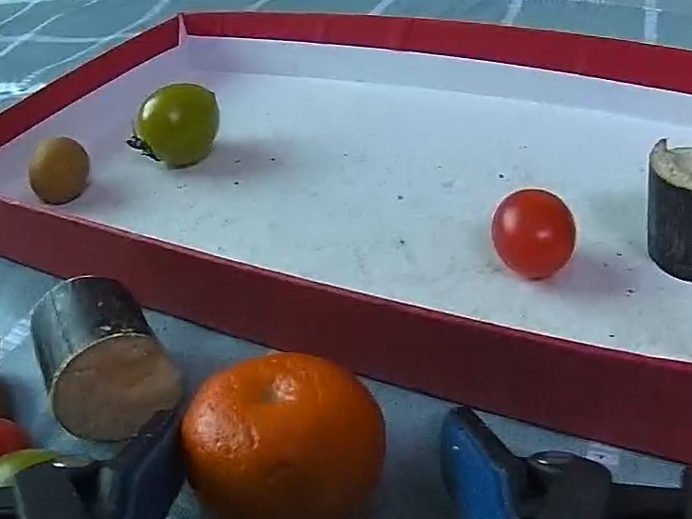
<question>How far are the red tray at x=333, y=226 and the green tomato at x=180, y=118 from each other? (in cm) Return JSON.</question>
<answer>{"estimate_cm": 8.4}</answer>
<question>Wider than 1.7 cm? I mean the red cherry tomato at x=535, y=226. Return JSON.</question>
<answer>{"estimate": true}</answer>
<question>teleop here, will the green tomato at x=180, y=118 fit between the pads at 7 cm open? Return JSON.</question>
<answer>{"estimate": true}</answer>
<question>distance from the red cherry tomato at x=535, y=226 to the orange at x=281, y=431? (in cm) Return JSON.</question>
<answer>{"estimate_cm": 11.8}</answer>
